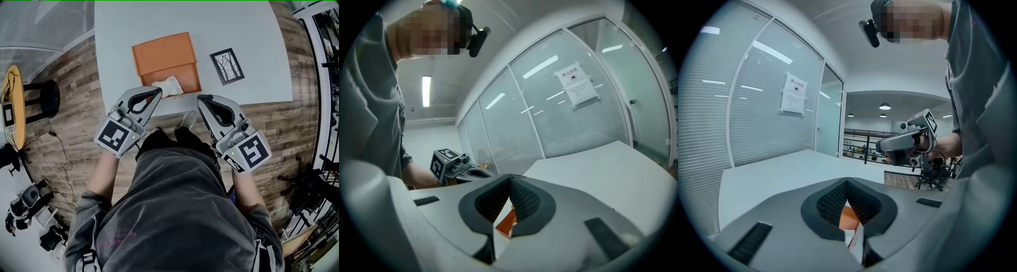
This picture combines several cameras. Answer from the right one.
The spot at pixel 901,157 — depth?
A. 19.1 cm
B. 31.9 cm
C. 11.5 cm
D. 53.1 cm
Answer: A
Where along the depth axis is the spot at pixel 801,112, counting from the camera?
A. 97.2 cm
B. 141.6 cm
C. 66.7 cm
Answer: A
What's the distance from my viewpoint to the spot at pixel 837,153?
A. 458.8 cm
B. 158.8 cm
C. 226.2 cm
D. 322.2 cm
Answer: C
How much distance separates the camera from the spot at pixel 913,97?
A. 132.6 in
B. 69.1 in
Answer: A
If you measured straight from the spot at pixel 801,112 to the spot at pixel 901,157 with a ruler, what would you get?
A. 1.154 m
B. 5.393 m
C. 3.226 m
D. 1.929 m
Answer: A
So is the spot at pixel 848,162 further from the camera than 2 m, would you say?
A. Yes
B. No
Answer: B
